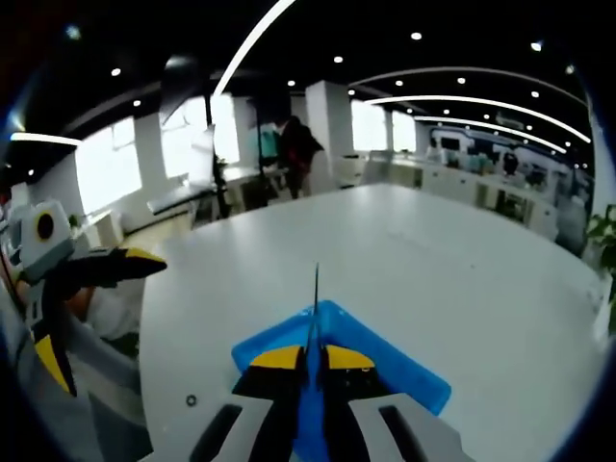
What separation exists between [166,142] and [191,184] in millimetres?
3044

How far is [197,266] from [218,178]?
0.512m

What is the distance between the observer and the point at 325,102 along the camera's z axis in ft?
9.537

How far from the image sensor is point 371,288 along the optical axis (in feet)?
1.044

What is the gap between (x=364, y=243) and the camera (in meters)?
0.453

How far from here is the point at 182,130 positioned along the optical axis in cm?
266.6

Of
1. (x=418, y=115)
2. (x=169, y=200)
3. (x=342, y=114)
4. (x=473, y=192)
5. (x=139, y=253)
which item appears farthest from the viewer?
(x=418, y=115)

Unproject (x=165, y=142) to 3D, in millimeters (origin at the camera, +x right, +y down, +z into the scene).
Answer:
(-2567, -1829, 2575)

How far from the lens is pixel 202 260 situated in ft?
1.416

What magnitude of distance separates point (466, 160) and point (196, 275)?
5.176 metres

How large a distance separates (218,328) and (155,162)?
3.863m

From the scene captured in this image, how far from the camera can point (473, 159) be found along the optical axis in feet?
10.314

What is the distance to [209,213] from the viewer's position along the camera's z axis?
1916 millimetres

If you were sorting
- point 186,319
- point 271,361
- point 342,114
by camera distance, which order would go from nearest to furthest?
point 271,361, point 186,319, point 342,114

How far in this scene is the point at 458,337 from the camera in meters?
0.202

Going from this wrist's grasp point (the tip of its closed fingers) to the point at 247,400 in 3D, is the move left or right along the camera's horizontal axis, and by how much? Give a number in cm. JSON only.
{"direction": "left", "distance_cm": 2.5}

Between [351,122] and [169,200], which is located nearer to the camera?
[169,200]

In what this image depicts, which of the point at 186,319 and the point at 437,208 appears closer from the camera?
the point at 186,319

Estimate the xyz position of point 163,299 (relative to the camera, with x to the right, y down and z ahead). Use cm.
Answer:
(-27.9, 10.1, 30.3)

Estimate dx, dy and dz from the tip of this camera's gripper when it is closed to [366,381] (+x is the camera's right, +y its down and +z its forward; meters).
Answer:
(0.018, -0.009, -0.060)

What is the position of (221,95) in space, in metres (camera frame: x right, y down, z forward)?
(-1.663, -2.828, 2.783)

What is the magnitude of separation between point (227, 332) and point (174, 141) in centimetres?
387.6

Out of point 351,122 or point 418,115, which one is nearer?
point 351,122

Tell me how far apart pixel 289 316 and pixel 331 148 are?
3.577 metres

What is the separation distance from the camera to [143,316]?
26.0 centimetres

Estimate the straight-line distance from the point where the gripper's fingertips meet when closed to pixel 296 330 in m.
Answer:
0.089

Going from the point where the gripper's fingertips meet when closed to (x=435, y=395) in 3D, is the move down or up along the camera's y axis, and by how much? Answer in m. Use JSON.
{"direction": "down", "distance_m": 0.063}
